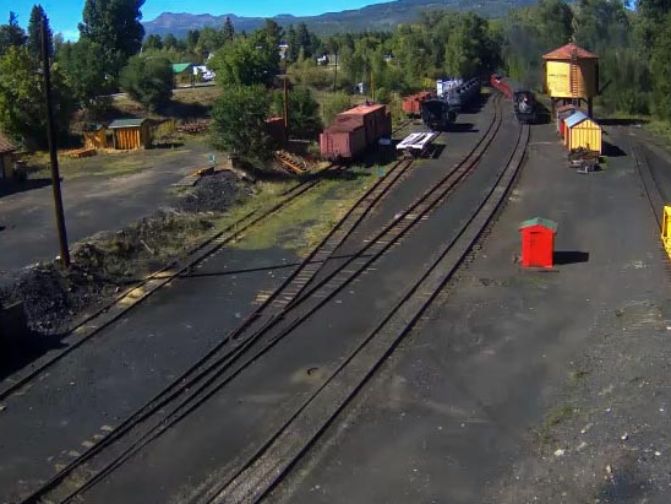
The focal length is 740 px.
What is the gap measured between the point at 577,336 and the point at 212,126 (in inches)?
834

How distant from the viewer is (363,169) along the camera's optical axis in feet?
112

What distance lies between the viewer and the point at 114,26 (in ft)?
259

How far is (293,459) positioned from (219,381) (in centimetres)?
332

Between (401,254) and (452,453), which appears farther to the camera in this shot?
(401,254)

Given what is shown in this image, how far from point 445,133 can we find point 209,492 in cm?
3711

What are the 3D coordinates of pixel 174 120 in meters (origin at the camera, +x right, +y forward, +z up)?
(-11.89, 54.93, 9.68)

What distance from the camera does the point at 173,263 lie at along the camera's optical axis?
20897 mm

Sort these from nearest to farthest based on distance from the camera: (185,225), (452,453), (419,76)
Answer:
1. (452,453)
2. (185,225)
3. (419,76)

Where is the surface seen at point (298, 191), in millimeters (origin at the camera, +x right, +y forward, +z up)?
(-1504, 29924, 2417)

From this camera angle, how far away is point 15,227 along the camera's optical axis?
2473 cm

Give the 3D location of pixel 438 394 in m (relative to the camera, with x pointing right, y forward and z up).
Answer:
(1.79, 12.83, -2.46)

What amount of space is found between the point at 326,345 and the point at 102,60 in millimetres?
51237

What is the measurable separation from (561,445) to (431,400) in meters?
2.36

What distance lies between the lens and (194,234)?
2402 cm

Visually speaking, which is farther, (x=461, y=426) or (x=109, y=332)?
(x=109, y=332)

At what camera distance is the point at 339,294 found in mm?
18154

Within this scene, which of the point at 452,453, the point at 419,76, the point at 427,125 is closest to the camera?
the point at 452,453

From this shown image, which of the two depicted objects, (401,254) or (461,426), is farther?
(401,254)

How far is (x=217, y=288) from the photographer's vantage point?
61.8 ft

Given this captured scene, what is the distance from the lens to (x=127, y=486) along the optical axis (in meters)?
10.4

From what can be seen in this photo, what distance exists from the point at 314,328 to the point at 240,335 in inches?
62.5

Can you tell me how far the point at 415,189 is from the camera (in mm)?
29760
